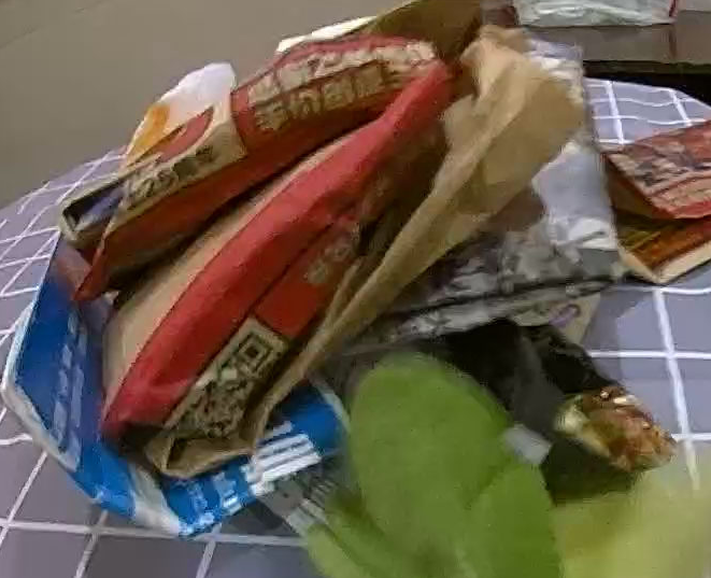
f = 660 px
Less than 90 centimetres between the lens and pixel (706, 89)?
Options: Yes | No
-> Yes
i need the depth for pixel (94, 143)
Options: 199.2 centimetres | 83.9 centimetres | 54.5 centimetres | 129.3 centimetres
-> 129.3 centimetres
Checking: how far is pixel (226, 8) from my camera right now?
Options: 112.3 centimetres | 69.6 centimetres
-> 112.3 centimetres
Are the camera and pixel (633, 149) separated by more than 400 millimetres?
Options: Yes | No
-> No
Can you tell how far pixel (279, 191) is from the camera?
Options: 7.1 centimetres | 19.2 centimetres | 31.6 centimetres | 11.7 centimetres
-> 11.7 centimetres
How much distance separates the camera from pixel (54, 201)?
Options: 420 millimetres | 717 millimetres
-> 420 millimetres
